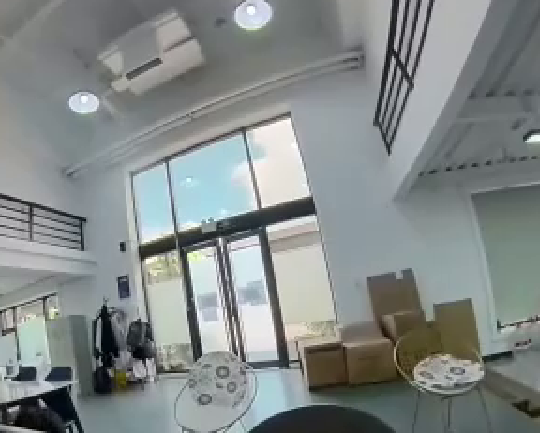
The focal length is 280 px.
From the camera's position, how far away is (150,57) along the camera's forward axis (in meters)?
3.60

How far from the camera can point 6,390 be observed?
1.10 meters

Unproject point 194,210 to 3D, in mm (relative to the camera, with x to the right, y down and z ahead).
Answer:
(-1325, -128, 4955)

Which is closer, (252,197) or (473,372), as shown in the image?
(473,372)

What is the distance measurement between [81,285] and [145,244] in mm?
1582

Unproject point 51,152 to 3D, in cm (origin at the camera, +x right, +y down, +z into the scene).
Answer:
(-410.6, -148.2, 464.8)

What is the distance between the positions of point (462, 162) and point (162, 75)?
4.58m

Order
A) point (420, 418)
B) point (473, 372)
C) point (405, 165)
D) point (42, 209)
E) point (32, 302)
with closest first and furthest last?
point (473, 372) < point (420, 418) < point (405, 165) < point (42, 209) < point (32, 302)

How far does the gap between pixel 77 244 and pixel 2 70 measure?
3436 millimetres

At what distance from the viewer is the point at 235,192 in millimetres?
4902

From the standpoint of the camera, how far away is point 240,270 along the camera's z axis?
457.7cm

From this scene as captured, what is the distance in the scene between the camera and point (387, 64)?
3291 millimetres

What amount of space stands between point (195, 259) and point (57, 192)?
3041mm

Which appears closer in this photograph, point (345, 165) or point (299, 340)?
point (299, 340)

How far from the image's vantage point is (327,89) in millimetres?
4815

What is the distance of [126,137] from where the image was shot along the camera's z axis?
15.770 feet

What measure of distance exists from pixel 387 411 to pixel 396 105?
3.38 m

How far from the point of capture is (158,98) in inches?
197.06

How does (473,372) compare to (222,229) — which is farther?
(222,229)

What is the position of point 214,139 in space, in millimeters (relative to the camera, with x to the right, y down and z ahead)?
(-973, -1430, 5240)

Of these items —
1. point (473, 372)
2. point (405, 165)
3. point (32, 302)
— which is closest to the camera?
point (473, 372)

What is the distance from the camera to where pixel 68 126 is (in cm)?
494.3

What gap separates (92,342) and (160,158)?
3.69 metres
